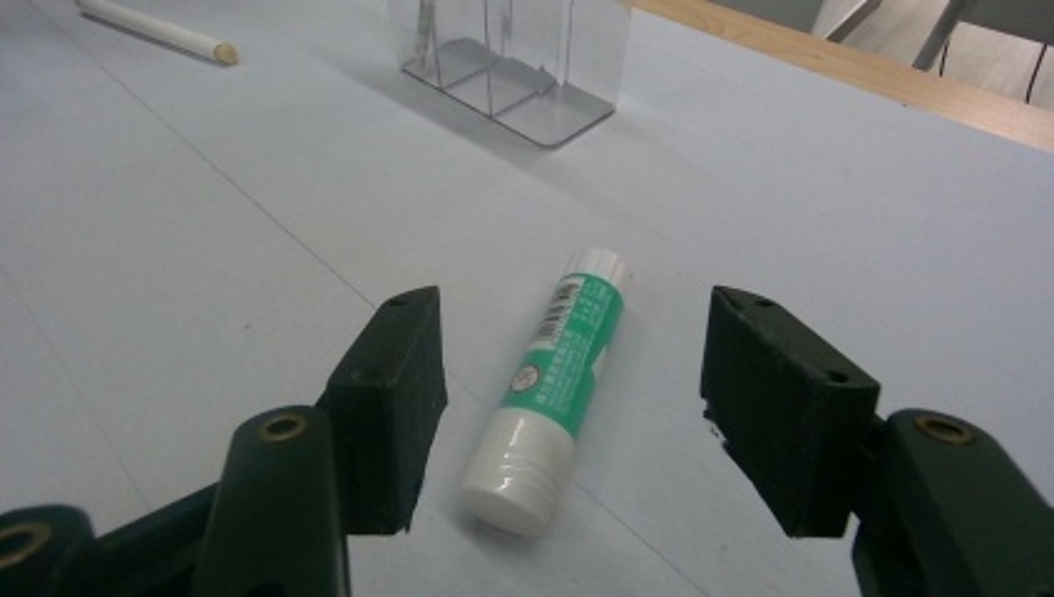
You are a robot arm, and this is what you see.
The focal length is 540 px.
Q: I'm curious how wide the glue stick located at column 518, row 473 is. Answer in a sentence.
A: A grasp on the glue stick located at column 518, row 473 requires a jaw opening of about 23 mm.
